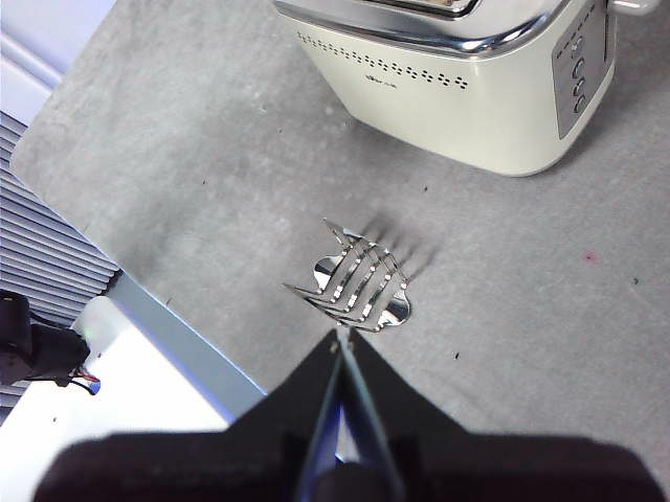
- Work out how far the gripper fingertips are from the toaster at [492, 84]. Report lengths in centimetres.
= 24.6
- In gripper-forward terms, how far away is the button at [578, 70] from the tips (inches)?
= 9.7
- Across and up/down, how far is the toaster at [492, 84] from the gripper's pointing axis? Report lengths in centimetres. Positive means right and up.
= (9.5, 6.1)
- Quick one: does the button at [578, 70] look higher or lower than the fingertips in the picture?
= higher
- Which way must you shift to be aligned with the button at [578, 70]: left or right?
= right
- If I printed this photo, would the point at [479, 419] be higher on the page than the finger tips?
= no
